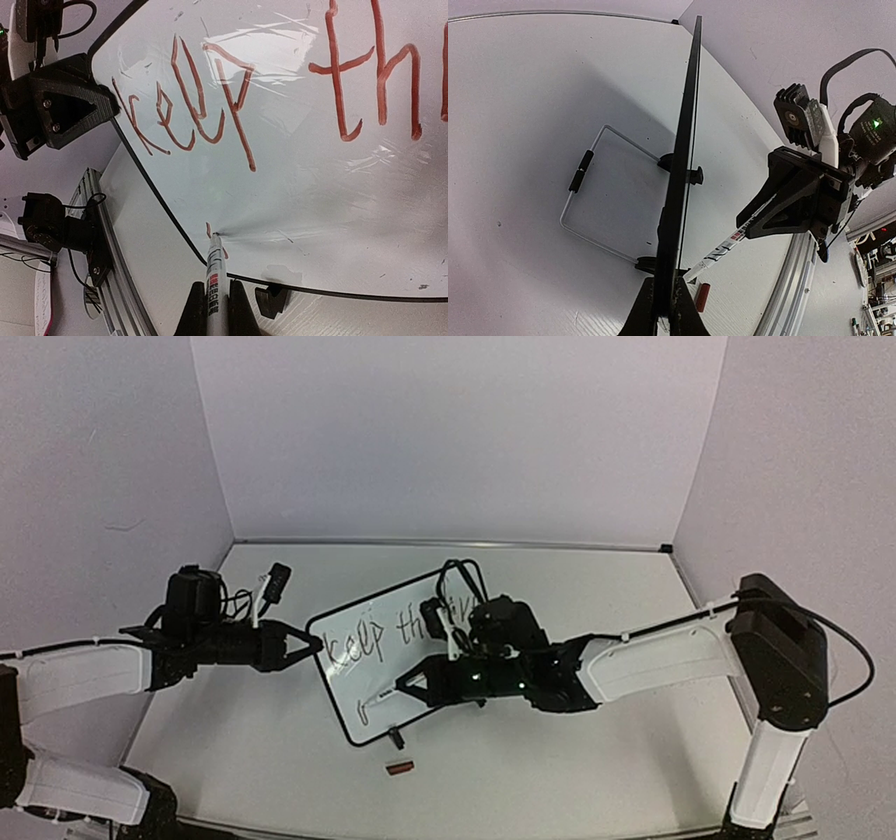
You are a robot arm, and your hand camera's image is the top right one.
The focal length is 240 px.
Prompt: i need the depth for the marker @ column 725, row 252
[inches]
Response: Maybe 7.5 inches.

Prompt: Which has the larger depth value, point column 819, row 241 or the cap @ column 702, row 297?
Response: It would be point column 819, row 241.

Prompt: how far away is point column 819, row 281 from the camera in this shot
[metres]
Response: Roughly 0.446 metres from the viewpoint.

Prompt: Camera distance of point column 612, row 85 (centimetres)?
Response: It's roughly 38.6 centimetres from the lens.

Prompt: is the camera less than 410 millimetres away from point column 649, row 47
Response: no

